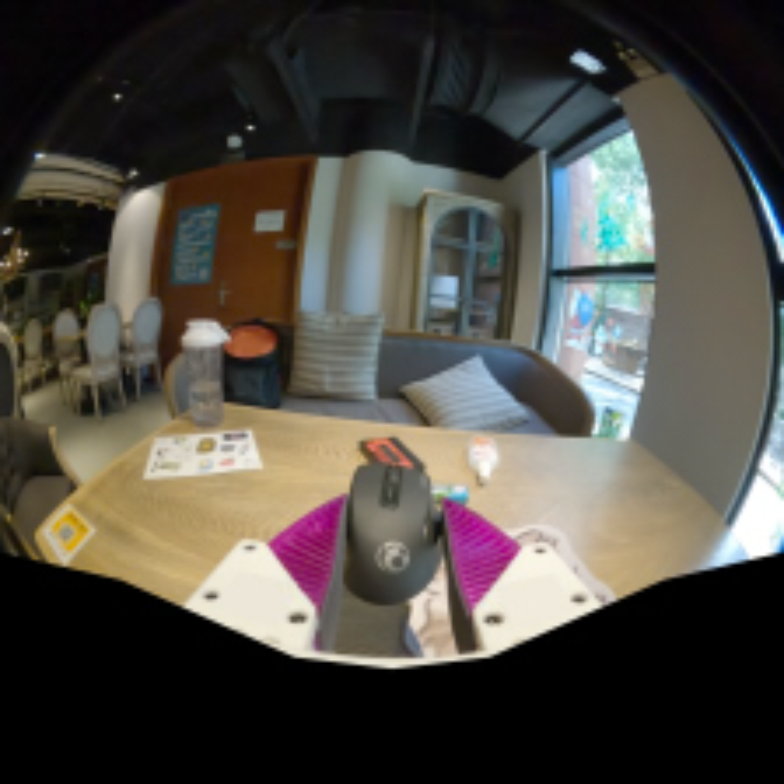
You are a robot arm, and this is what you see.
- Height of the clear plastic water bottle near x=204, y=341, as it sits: 21 centimetres.
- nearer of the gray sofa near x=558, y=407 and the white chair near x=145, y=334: The gray sofa.
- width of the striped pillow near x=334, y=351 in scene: 40 centimetres.
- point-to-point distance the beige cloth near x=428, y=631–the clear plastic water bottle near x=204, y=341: 59 centimetres.
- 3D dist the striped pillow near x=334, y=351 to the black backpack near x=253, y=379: 41 centimetres.
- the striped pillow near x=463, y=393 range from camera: 136 centimetres.
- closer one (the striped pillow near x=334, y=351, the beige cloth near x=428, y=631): The beige cloth.
